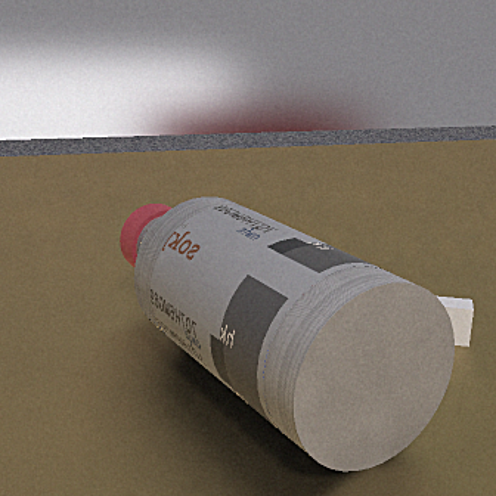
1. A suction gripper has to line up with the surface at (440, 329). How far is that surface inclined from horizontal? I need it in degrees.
90
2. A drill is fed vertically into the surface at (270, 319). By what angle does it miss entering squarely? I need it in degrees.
57
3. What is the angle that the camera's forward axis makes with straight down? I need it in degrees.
73
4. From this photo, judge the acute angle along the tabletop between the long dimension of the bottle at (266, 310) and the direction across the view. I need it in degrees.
60
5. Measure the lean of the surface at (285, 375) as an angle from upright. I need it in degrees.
11
